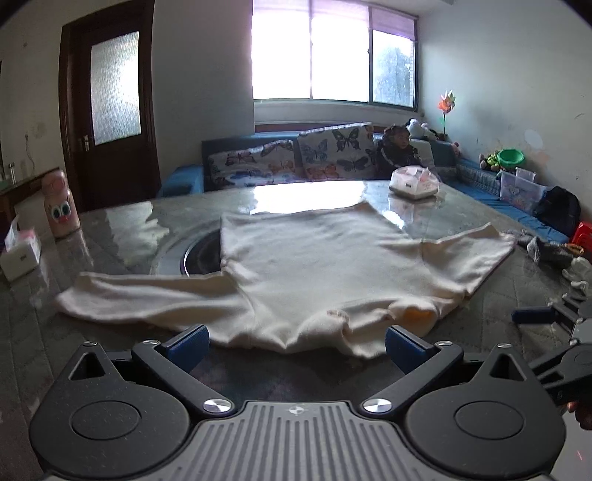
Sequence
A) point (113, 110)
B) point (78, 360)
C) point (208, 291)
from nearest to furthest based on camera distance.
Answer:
point (78, 360)
point (208, 291)
point (113, 110)

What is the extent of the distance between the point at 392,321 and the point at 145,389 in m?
0.225

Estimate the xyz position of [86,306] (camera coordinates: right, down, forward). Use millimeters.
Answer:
(-256, 56, 257)

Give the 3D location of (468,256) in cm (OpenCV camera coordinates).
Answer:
(25.6, -0.7, 35.6)

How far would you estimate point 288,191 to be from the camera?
65.4 cm

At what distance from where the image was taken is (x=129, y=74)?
163.8 cm

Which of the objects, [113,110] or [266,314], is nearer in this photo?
[266,314]

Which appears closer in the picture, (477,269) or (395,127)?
(477,269)

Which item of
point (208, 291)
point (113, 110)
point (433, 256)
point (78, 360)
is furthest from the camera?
point (113, 110)

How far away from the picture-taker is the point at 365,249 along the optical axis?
0.381 meters

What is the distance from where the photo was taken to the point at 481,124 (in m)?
1.975

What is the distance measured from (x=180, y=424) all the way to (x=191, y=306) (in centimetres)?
22.2

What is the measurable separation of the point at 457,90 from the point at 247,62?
2130mm

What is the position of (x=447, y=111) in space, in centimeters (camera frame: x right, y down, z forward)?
(148.1, -147.7, 214.0)

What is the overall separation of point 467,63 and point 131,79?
125.85 inches

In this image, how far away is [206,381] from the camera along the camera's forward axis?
0.197 metres

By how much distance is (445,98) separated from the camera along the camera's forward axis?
6.802ft

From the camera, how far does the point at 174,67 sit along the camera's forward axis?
152.9 cm

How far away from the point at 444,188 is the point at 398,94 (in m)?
2.824

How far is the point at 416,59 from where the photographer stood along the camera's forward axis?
98.30 inches

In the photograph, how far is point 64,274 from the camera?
330 mm

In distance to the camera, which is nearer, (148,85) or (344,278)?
(344,278)

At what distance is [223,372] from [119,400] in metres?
0.163
